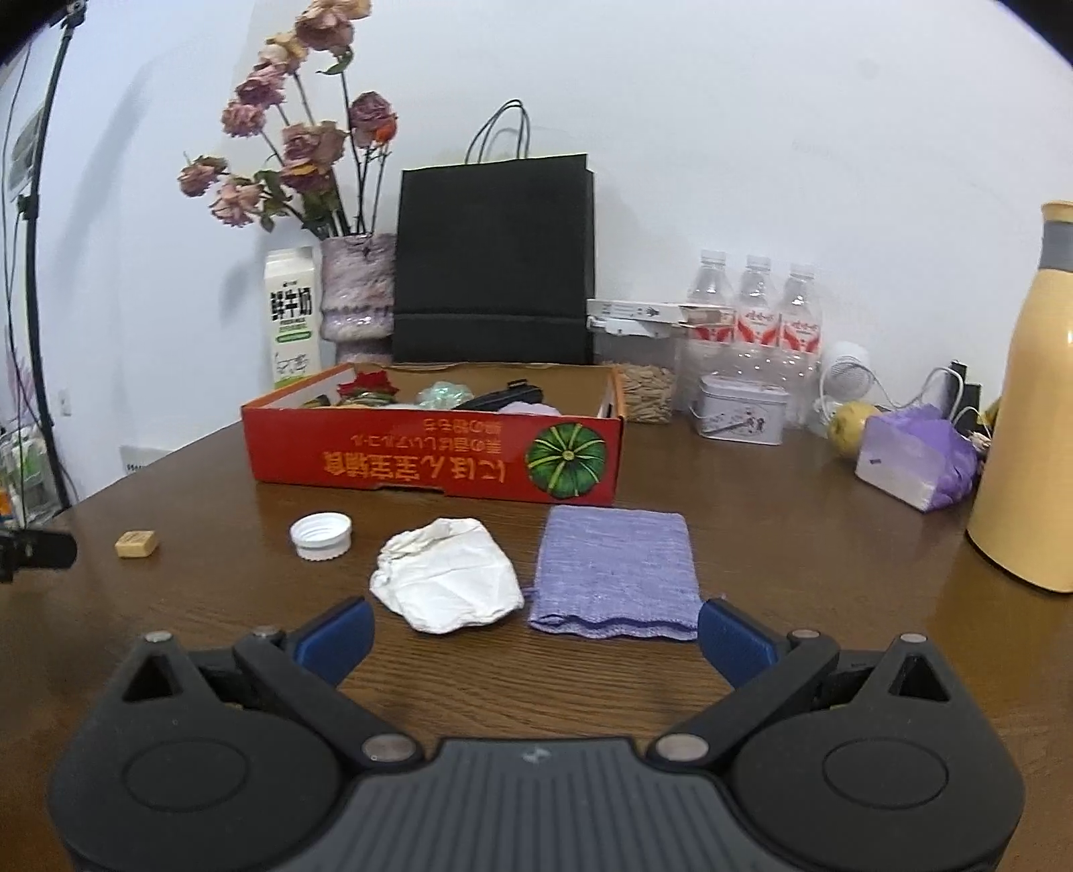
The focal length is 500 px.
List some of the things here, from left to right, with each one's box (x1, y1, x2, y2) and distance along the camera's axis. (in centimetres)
- small wooden block: [115, 531, 158, 558], 27.1 cm
- red cardboard box: [241, 364, 625, 506], 35.7 cm
- white milk carton: [265, 247, 322, 388], 58.2 cm
- white plastic cap: [290, 512, 352, 561], 28.9 cm
- flower vase: [321, 233, 396, 364], 57.6 cm
- white crumpled cloth: [370, 519, 524, 634], 26.1 cm
- black paper bag: [393, 154, 595, 364], 55.0 cm
- purple folded cloth: [528, 506, 701, 641], 27.6 cm
- clear plastic bottle: [687, 250, 735, 343], 58.4 cm
- white tin box: [693, 375, 789, 445], 52.8 cm
- clear plastic bottle: [736, 256, 779, 346], 55.9 cm
- clear plastic bottle: [765, 349, 818, 427], 57.1 cm
- clear plastic bottle: [779, 264, 822, 354], 55.0 cm
- purple tissue pack: [856, 404, 977, 512], 36.9 cm

